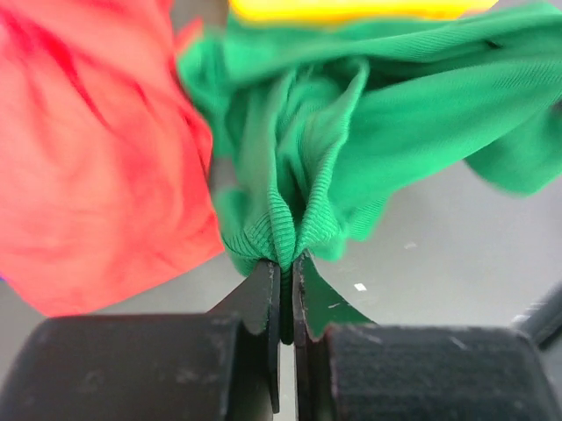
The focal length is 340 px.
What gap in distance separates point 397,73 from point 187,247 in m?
0.191

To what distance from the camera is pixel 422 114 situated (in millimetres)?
182

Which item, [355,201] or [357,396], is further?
[355,201]

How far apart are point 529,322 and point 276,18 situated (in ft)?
1.199

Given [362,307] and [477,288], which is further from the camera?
[477,288]

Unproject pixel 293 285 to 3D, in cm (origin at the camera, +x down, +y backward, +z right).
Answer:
(2.2, -10.1, 0.2)

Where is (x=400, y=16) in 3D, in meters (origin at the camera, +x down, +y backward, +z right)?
(-0.165, -0.287, 0.098)

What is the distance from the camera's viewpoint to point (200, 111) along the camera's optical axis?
0.780ft

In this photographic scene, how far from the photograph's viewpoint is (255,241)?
0.126m

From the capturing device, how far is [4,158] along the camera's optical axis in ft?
0.645

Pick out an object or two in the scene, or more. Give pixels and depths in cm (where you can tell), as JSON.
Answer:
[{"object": "grey desk", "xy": [439, 246], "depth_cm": 32.2}, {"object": "bin", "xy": [351, 9]}]

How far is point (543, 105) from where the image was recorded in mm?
178

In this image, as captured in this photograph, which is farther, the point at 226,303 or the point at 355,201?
the point at 355,201

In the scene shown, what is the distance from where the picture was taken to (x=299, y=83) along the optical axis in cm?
20.2

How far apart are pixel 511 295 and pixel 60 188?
0.391 metres

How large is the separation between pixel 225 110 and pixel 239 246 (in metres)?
0.138

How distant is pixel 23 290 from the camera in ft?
0.757

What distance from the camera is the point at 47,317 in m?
0.245
